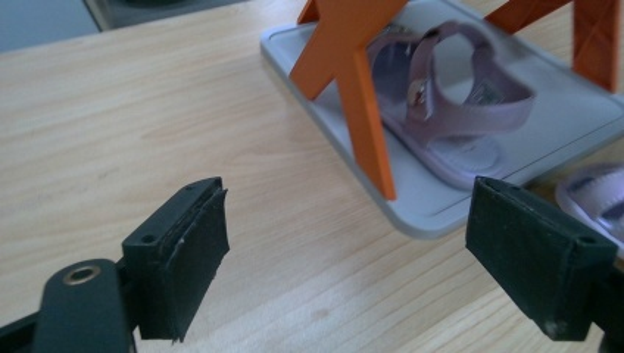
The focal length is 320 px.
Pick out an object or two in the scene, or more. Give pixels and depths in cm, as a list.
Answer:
- orange strut (361,103): 18.4 cm

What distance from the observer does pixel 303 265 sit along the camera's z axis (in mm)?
188

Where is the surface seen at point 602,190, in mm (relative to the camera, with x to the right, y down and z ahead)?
(167, 8, 183)

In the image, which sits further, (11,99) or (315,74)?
(11,99)

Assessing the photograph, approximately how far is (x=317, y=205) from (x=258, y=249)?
48 millimetres

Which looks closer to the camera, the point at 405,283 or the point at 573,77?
the point at 405,283

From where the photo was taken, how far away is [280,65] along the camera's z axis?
0.293m

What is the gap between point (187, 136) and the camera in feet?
0.817

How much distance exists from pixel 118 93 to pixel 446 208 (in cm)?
28.3

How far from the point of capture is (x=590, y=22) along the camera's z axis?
0.264m

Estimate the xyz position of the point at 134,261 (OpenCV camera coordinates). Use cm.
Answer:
(-3.6, 1.7, 6.4)

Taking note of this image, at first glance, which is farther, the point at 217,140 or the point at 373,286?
the point at 217,140

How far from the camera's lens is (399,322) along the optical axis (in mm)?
169

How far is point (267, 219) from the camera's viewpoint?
20.5 centimetres

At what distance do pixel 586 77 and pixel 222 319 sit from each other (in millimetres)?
354

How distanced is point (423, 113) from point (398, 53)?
8.8 cm

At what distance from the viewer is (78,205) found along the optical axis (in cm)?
20.9

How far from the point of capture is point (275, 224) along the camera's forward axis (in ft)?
0.668
